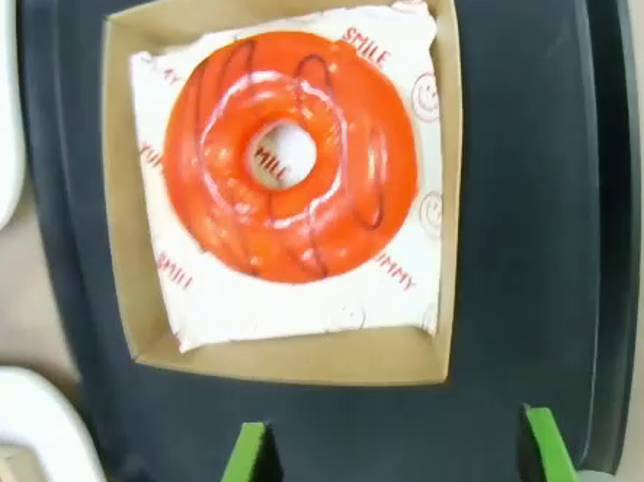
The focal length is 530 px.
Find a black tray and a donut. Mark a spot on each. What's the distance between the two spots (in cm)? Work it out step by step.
Black tray: pixel (390, 466), depth: about 24.2 cm
Donut: pixel (308, 231), depth: about 17.8 cm
Difference in the image plane: about 11.1 cm
Depth difference = 24.2 - 17.8 = 6.4 cm
Straight-line distance = sqrt(difference in the image plane^2 + depth difference^2) = sqrt(11.1^2 + 6.4^2) = 12.8 cm
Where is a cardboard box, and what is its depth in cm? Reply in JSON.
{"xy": [393, 354], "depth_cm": 21.2}
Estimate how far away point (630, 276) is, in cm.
19.4
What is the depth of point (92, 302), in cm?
24.6
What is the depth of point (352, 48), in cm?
17.3
